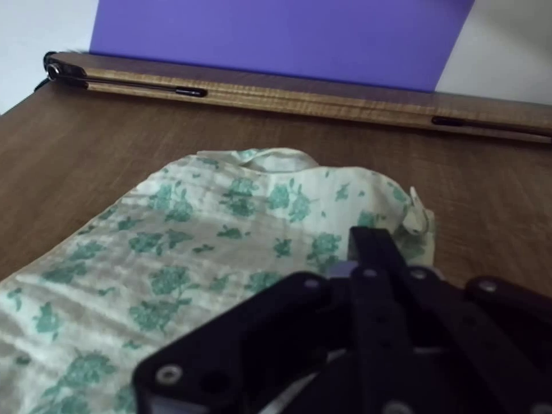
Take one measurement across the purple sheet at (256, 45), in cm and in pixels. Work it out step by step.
Physical size ≈ 27.5 cm
Opposite edges: (91, 45), (453, 45)
Size in the image = 453 - 91 = 362 px
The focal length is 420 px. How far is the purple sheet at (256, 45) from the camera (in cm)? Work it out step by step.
Depth = focal length * physical size / size in the image = 420 * 27.5 / 362 = 31.9 cm
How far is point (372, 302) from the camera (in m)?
0.106
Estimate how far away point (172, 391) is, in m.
0.081
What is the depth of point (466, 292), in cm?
12.2
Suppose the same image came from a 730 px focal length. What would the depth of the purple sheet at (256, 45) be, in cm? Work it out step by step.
Depth = focal length * physical size / size in the image = 730 * 27.5 / 362 = 55.5 cm
